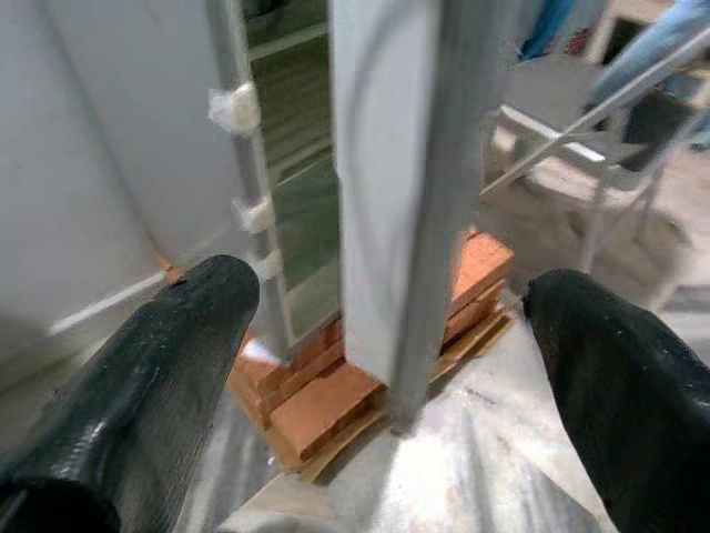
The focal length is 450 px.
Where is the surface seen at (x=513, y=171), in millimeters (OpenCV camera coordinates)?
(339, -187, 941)

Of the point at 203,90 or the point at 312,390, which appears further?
the point at 312,390

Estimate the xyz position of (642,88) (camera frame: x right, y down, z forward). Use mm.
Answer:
(471, -278, 720)

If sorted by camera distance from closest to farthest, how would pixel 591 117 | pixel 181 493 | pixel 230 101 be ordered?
pixel 181 493, pixel 230 101, pixel 591 117

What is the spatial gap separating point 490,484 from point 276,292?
0.571 metres

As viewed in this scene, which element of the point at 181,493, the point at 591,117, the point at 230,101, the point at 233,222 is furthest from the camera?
the point at 591,117

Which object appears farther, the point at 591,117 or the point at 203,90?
the point at 591,117

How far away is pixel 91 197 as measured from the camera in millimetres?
841

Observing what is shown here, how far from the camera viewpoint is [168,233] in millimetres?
775

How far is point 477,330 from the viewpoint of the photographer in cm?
97.7

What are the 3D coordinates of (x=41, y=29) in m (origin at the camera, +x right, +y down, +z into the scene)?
(-0.456, -0.339, 0.663)

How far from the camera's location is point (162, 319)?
69 mm

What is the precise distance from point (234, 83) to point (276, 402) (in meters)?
0.619

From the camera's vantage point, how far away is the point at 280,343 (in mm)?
674

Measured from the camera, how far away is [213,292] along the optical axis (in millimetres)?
86

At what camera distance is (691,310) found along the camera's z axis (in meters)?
1.094

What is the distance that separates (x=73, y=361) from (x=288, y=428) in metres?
0.528

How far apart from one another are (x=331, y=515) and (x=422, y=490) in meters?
0.170

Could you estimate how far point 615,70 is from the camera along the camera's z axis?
852 millimetres

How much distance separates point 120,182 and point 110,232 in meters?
0.110

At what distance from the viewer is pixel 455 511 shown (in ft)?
2.604

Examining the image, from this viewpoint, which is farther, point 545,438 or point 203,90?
point 545,438

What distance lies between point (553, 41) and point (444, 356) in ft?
2.613
